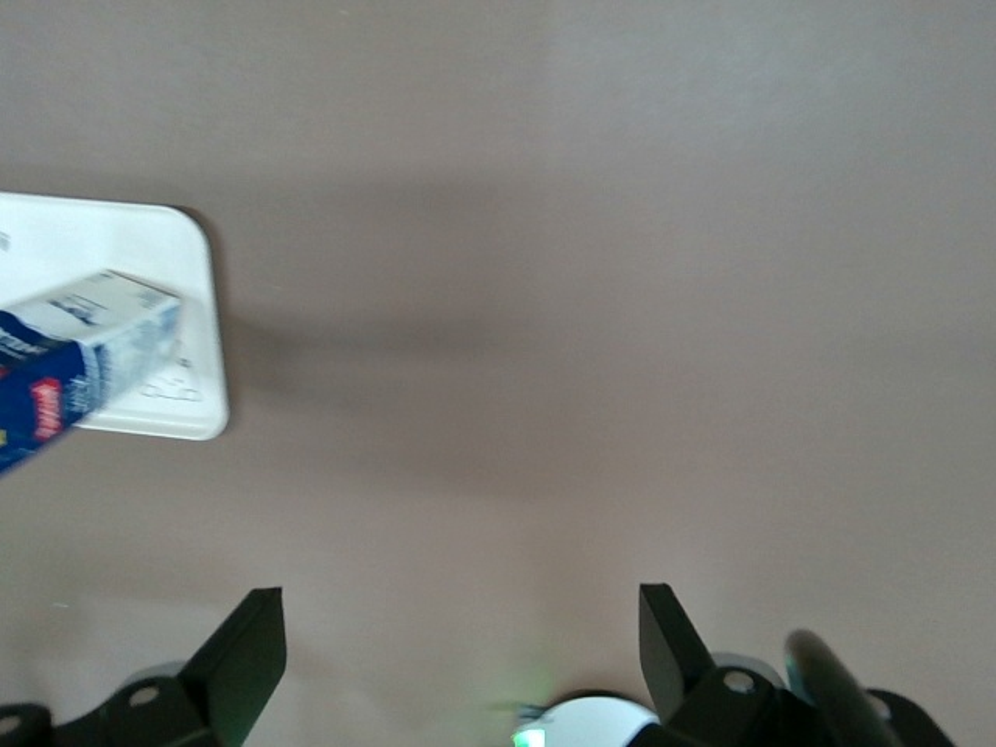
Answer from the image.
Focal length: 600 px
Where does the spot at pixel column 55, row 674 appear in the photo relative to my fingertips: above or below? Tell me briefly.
In the photo, the spot at pixel column 55, row 674 is below the fingertips.

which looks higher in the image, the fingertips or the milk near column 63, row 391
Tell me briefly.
In the image, the milk near column 63, row 391 appears higher than the fingertips.

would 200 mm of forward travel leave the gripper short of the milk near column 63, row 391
Yes

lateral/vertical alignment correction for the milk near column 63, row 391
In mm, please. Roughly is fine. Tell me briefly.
Approximately 294 mm to the left and 19 mm up.

